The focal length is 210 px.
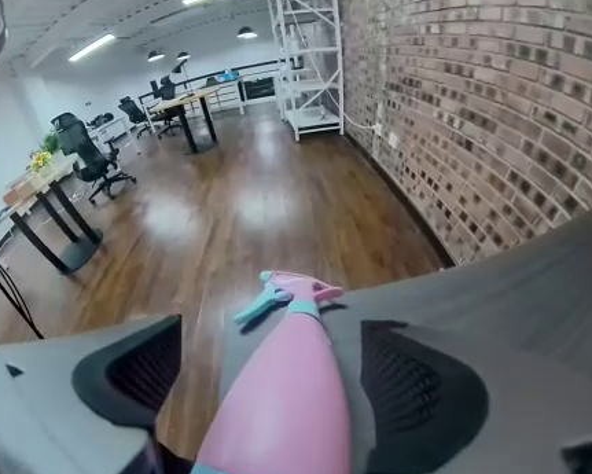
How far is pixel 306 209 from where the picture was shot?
59.10 inches

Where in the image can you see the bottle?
(282, 423)

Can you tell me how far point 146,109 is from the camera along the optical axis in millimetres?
3457

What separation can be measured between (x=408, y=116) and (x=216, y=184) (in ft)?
5.56

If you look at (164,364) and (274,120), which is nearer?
(164,364)

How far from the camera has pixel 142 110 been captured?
3.62 metres

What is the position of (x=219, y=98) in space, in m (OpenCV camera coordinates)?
(-1.833, -3.428, 4.188)

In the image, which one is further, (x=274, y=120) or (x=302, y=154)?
(x=274, y=120)

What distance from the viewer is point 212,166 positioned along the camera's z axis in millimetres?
2151

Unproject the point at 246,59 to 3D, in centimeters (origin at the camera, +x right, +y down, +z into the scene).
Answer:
(-104.1, -412.4, 370.8)

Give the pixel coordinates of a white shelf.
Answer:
[306,37]

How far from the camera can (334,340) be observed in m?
0.19

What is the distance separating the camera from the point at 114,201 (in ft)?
6.11

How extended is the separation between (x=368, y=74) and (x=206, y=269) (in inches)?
77.59

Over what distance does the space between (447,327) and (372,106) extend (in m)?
1.86

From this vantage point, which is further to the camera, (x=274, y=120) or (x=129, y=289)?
(x=274, y=120)

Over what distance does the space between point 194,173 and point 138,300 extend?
154.7 cm

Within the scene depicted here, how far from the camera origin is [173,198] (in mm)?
1773

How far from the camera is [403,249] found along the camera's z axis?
118.9 cm
